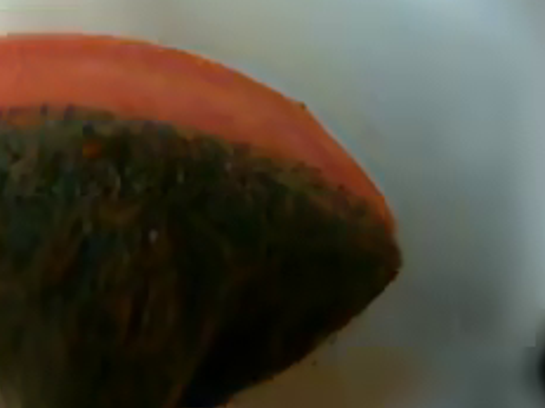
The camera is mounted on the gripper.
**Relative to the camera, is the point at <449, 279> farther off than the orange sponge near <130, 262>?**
yes

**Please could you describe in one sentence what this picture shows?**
A blurry close-up shows an object with a smooth orange-red upper layer and a rough, dark greenish-brown part below, tapering to a rounded point against a blurred grey background.

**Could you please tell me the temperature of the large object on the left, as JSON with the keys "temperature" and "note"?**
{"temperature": null, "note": "The temperature can't be told from a photo."}

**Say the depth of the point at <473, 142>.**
5.2 in

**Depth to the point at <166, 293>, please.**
3.1 in

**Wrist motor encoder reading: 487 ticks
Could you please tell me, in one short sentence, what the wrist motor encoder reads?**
The wrist motor encoder reads 487 ticks.

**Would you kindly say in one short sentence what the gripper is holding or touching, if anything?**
No gripper can be clearly made out in this view, so I can't tell whether it is holding or touching anything.

